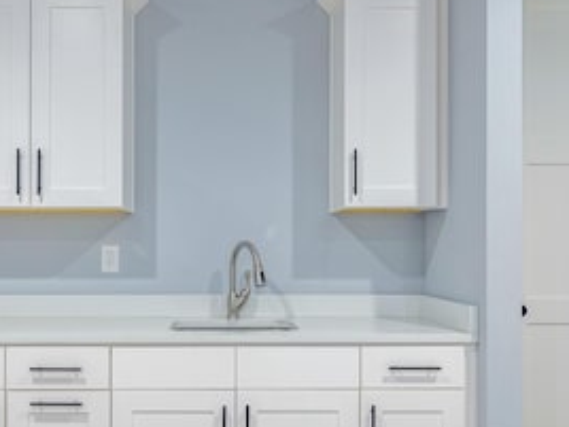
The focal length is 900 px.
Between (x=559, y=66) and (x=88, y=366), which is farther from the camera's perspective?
(x=559, y=66)

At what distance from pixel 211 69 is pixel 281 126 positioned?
387 mm

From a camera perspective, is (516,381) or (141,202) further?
(141,202)

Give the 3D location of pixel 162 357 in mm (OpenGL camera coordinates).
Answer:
(-420, -494, -3049)

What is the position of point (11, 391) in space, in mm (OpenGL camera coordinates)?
(-932, -608, -3018)

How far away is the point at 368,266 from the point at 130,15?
1428 millimetres

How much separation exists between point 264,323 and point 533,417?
128 centimetres

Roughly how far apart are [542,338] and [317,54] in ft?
5.10

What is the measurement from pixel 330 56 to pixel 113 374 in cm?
164

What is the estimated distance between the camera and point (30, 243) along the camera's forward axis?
3.76 meters

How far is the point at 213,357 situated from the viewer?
3.05 meters

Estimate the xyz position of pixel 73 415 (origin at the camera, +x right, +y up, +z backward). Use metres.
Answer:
(-0.72, -0.69, -3.03)

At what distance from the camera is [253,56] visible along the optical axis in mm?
3829

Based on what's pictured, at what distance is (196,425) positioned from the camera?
120 inches

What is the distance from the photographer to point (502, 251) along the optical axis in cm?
294

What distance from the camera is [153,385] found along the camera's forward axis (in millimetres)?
3040

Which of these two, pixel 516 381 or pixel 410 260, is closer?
pixel 516 381

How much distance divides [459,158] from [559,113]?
0.88 metres

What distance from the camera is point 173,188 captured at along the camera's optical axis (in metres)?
3.79

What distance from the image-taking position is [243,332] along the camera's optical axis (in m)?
3.19

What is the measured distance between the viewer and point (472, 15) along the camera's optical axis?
3.10 m
